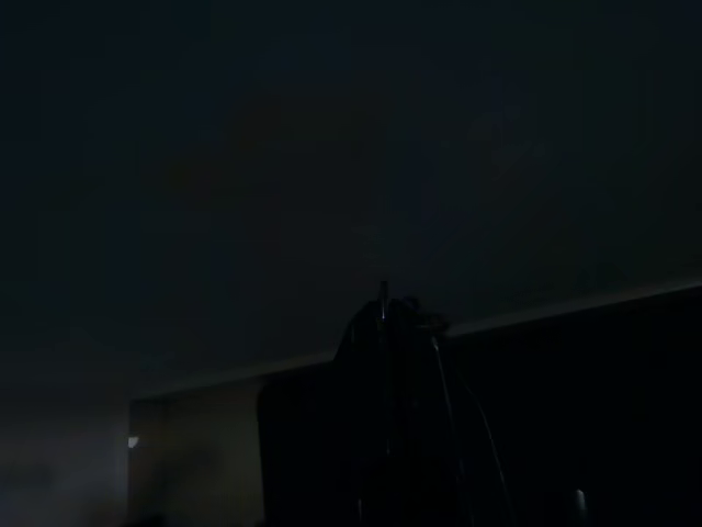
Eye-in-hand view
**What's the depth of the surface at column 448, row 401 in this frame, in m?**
0.072 m

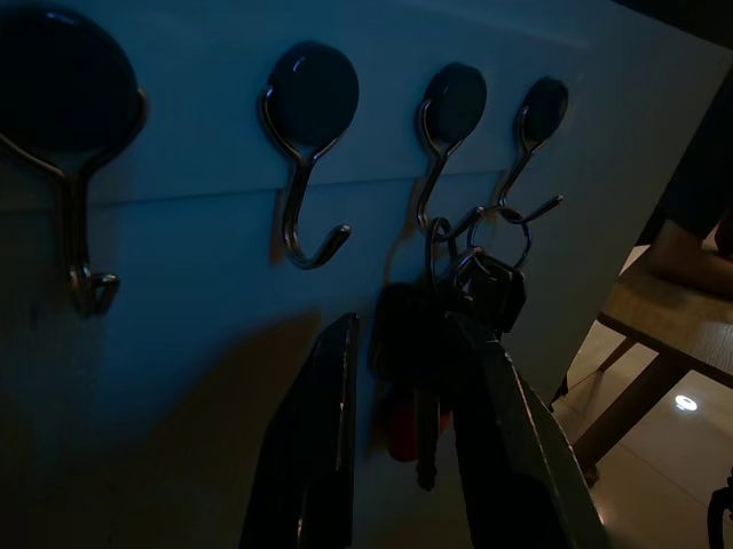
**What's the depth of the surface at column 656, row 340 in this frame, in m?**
0.676 m

